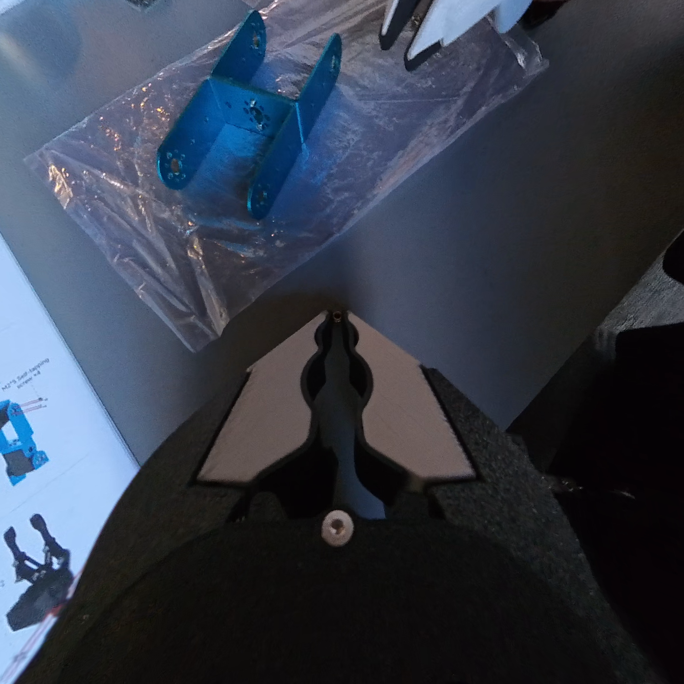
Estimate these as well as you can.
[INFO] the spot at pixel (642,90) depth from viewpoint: 189 mm
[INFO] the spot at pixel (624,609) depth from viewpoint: 154 mm
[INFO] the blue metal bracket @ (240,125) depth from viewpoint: 182 mm
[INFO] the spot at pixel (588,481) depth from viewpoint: 193 mm
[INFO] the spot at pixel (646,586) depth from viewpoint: 150 mm
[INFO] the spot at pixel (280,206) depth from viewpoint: 171 mm
